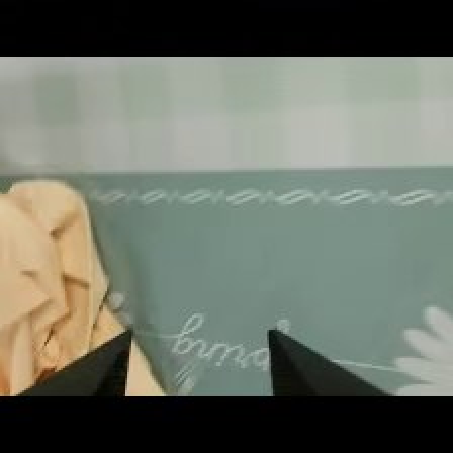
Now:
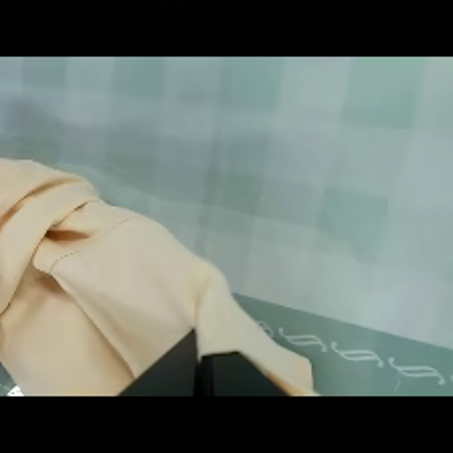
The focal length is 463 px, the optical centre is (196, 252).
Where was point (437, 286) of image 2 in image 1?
[356, 106]
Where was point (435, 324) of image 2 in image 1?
[362, 145]
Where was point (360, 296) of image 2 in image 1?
[290, 138]
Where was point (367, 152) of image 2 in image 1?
out of view
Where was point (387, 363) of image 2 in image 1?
[326, 196]
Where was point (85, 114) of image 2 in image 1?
out of view
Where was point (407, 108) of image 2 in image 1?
out of view
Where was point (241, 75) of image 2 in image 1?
out of view
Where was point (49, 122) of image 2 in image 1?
out of view
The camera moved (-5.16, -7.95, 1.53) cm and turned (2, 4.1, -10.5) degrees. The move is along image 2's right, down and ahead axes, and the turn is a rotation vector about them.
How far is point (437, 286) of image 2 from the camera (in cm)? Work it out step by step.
In image 1: (356, 106)
Lens distortion: small
Corrected for the turn = (356, 106) rotated by (-2, -4.1, 10.5) degrees = (340, 154)
Disparity in y = 154 − 286 = -132 px
Pixels from centre = 154 − 252 = -98 px
Depth = (focal length × move down − pixels from centre × move ahead) ÷ disparity = (463 × (-7.95) − (-98) × 1.53) ÷ (-132) = (-3680.85 − (-149.94)) ÷ (-132) = -3530.91 ÷ (-132) = 26.7 cm
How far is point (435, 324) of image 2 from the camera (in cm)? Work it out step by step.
In image 1: (362, 145)
Lens distortion: small
Corrected for the turn = (362, 145) rotated by (-2, -4.1, 10.5) degrees = (339, 192)
Disparity in y = 192 − 324 = -132 px
Pixels from centre = 192 − 252 = -60 px
Depth = (focal length × move down − pixels from centre × move ahead) ÷ disparity = (463 × (-7.95) − (-60) × 1.53) ÷ (-132) = (-3680.85 − (-91.8)) ÷ (-132) = -3589.05 ÷ (-132) = 27.2 cm
